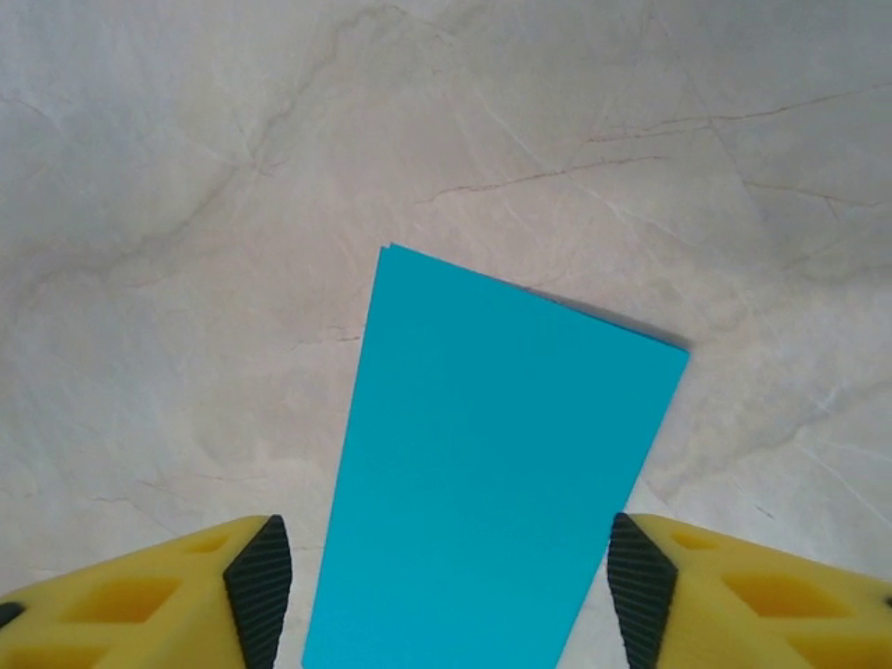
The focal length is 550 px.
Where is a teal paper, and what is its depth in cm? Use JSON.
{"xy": [506, 411], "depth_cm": 17.4}
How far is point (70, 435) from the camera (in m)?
0.29
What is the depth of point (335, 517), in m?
0.22
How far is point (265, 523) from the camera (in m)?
0.09
